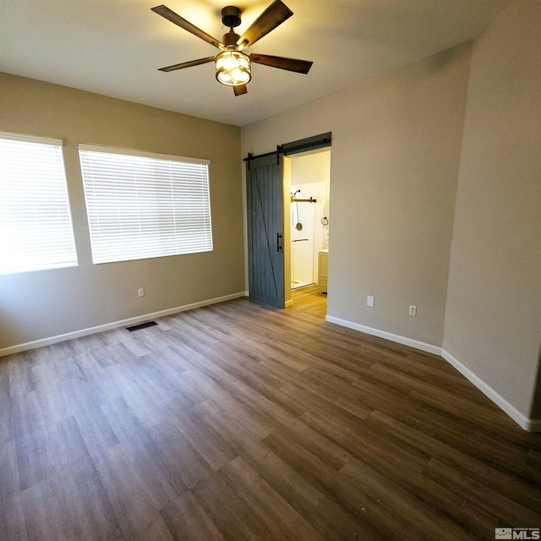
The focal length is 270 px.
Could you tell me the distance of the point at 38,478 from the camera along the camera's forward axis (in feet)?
5.03

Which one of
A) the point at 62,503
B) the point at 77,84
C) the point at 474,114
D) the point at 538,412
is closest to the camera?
the point at 62,503

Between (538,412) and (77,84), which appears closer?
(538,412)

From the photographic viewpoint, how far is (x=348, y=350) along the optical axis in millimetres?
2955

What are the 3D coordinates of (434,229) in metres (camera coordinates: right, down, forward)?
(1.62, -0.41, 2.70)

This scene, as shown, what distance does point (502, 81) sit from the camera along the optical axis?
1.99m

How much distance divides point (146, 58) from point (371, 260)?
3.07 meters

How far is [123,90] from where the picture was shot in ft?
10.4

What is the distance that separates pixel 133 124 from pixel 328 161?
3475 millimetres

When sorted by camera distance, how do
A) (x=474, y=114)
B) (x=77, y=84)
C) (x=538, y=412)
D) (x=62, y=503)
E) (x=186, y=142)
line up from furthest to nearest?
(x=186, y=142) > (x=77, y=84) > (x=474, y=114) > (x=538, y=412) > (x=62, y=503)

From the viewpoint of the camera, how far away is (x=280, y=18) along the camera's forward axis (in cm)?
160

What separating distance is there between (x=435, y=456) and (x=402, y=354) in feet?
4.29

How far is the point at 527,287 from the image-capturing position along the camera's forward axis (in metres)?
1.83

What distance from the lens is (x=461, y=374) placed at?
2469 millimetres

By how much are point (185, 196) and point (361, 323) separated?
314 centimetres

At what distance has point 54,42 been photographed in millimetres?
2273

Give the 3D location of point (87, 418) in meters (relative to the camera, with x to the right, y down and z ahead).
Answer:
(-1.36, 1.09, 2.02)

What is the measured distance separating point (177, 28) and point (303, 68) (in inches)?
40.7

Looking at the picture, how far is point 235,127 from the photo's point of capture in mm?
4629

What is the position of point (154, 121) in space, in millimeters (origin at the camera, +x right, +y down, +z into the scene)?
(-1591, -2043, 3725)

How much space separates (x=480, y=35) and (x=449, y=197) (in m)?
1.27

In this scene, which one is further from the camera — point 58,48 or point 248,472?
point 58,48

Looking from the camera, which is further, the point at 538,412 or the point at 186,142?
the point at 186,142
